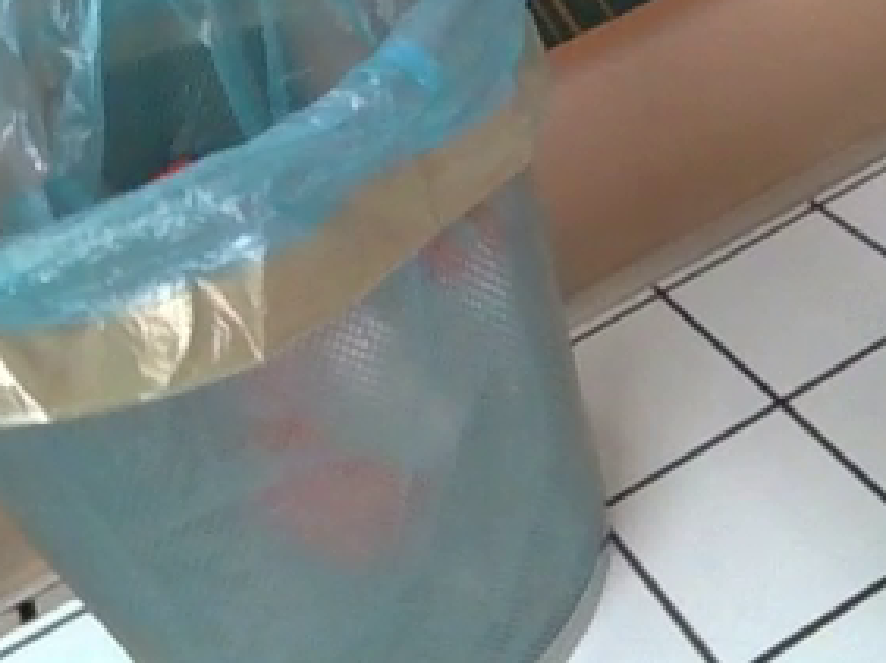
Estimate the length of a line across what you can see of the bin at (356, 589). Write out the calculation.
True span ~ 22.8 cm
Edges: (22, 526), (523, 9)
Span in pixels = sqrt((523 - 22)**2 + (526 - 9)**2) = 720 px
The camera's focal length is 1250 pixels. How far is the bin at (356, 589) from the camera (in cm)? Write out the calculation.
Distance from the camera = focal length * true span / span in pixels = 1250 * 22.8 / 720 = 39.6 cm
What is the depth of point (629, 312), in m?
0.640
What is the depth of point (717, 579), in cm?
50.0
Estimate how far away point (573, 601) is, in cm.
48.5
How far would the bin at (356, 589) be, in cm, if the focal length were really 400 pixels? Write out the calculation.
Distance from the camera = focal length * true span / span in pixels = 400 * 22.8 / 720 = 12.7 cm
